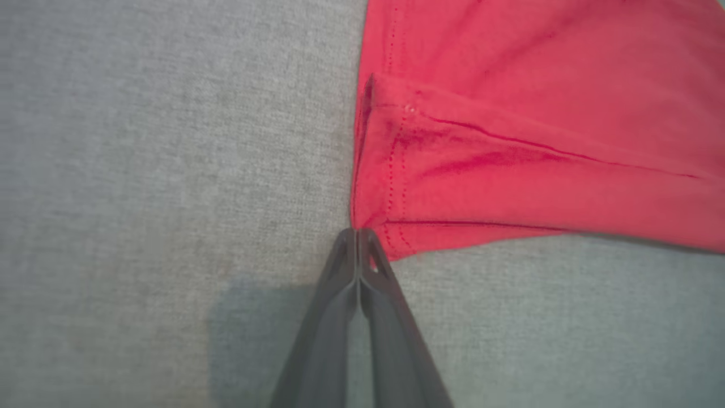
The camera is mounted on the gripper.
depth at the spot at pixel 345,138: 10.8 centimeters
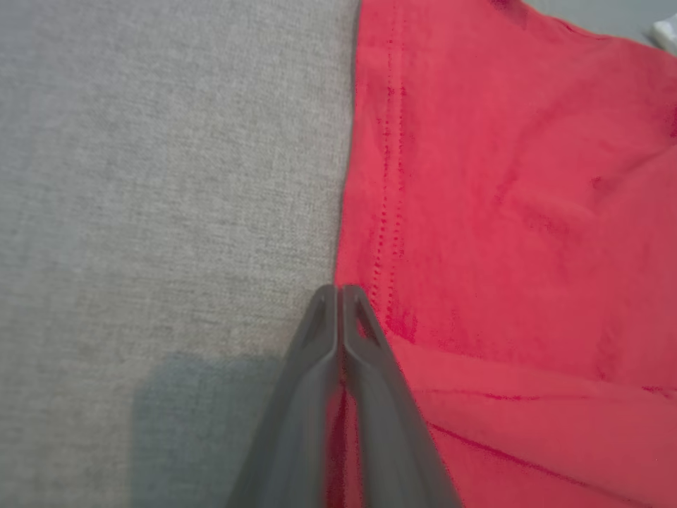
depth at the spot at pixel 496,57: 15.4 centimeters
